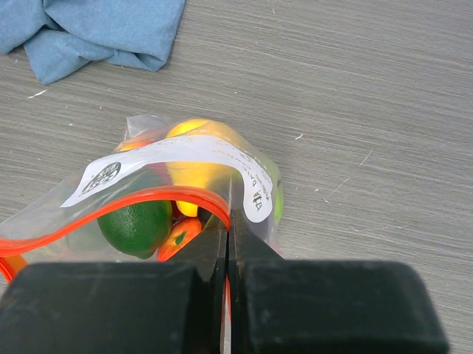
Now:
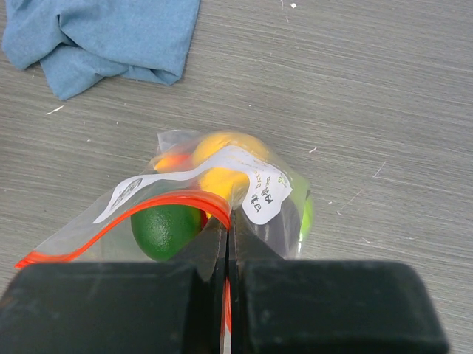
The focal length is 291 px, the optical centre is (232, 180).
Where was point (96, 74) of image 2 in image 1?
[80, 57]
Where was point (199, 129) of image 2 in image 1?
[184, 115]
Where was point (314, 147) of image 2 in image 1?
[300, 134]
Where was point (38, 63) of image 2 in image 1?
[22, 46]
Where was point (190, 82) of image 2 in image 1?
[175, 69]
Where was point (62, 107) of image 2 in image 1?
[45, 91]
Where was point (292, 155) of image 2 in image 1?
[278, 142]
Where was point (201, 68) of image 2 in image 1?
[187, 56]
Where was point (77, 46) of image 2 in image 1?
[61, 29]
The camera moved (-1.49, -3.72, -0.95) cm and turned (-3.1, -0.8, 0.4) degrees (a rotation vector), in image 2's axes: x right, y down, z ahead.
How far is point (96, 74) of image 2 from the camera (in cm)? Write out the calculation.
Same point in image 1: (80, 57)
Lens distortion: small
With the camera's turn undone = (80, 57) rotated by (3.1, 0.8, -0.4) degrees = (81, 40)
Parallax in y = 40 - 74 = -34 px
Pixels from centre = 40 - 180 = -140 px
Depth = (focal length * move down - pixels from centre * move ahead) / parallax = (291 * (-3.72) - (-140) * (-0.95)) / (-34) = (-1082.52 - 133) / (-34) = -1215.52 / (-34) = 35.8 cm
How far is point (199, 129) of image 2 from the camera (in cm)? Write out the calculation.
Same point in image 1: (184, 115)
Lens distortion: small
With the camera's turn undone = (184, 115) rotated by (3.1, 0.8, -0.4) degrees = (187, 99)
Parallax in y = 99 - 129 = -30 px
Pixels from centre = 99 - 180 = -81 px
Depth = (focal length * move down - pixels from centre * move ahead) / parallax = (291 * (-3.72) - (-81) * (-0.95)) / (-30) = (-1082.52 - 76.95) / (-30) = -1159.47 / (-30) = 38.6 cm
